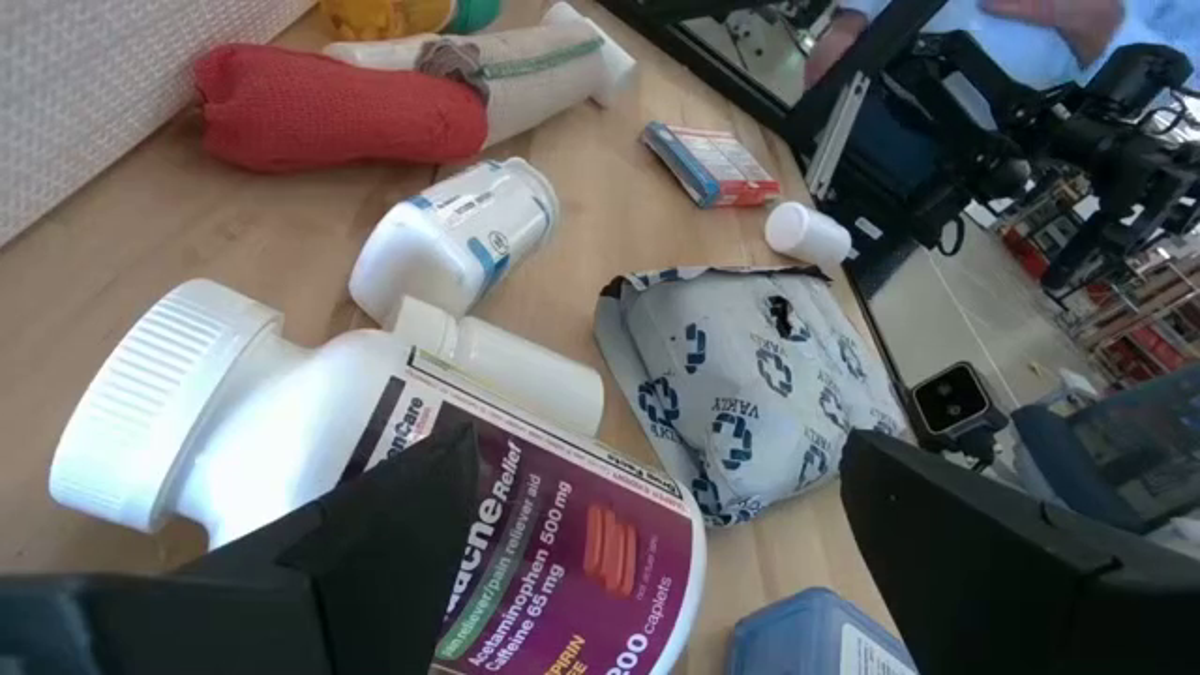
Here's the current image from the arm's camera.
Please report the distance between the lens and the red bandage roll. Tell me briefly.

The red bandage roll sits 0.223m from the camera.

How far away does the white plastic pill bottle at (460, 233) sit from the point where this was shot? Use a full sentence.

The depth at the white plastic pill bottle at (460, 233) is 0.212m.

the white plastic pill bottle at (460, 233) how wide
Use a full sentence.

The estimated width of the white plastic pill bottle at (460, 233) is 0.041m.

